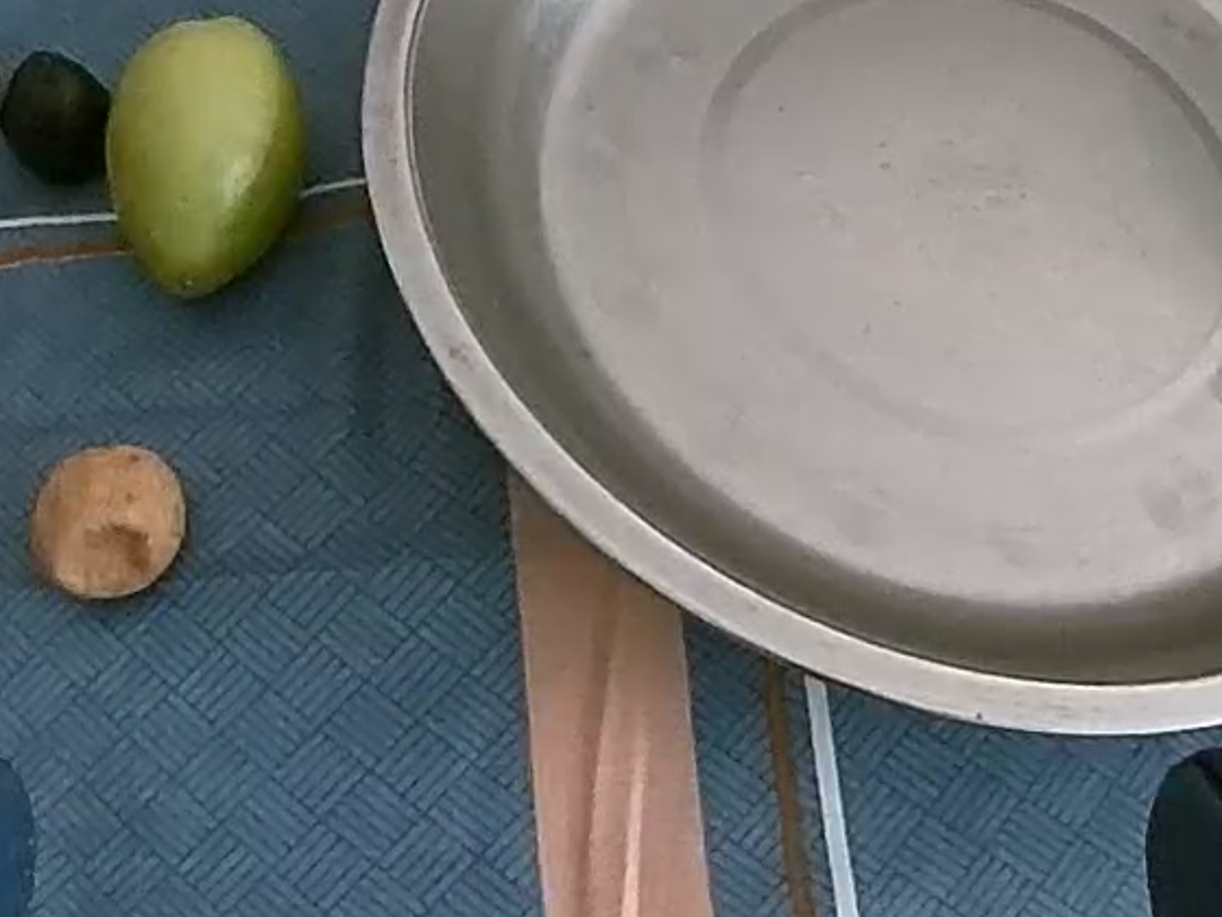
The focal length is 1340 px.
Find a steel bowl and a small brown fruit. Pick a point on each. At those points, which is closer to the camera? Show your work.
Steel bowl: pixel (956, 201), depth ≈ 24.8 cm
Small brown fruit: pixel (108, 527), depth ≈ 19.9 cm
Comparison: 19.9 < 24.8
Closer: small brown fruit
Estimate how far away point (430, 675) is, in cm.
20.4
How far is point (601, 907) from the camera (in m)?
0.187
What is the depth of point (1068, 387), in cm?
22.8
